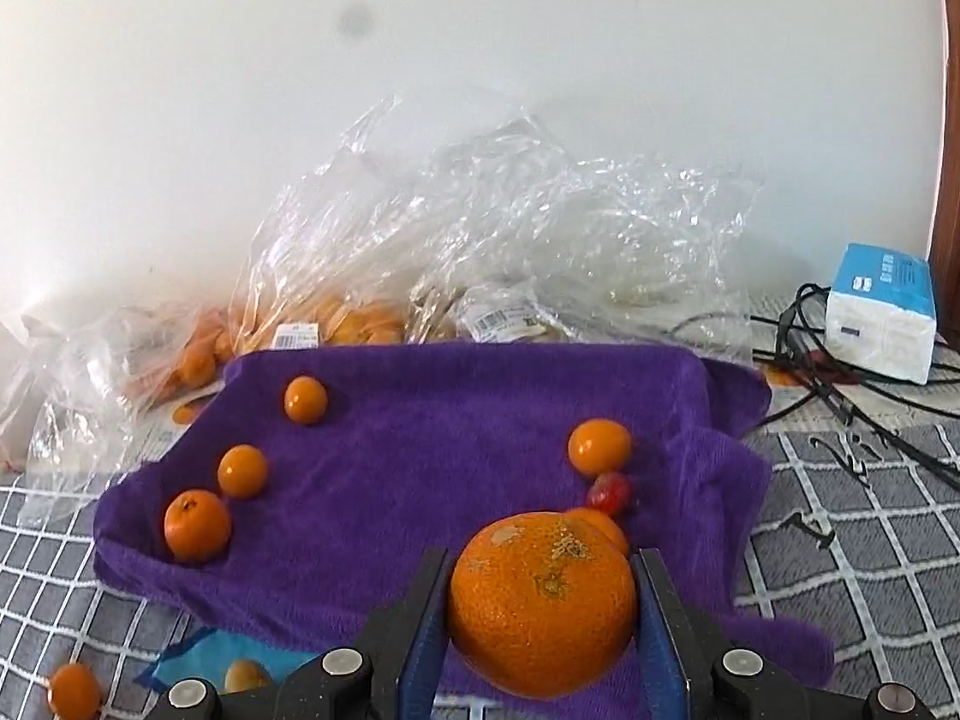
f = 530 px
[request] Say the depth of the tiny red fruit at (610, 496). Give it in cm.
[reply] ~25.1 centimeters
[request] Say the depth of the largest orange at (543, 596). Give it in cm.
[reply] ~9.6 centimeters
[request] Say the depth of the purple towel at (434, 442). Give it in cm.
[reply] ~32.1 centimeters
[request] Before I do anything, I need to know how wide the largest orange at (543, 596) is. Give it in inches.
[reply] ~1.5 inches
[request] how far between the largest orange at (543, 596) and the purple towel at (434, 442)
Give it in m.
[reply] ~0.235 meters
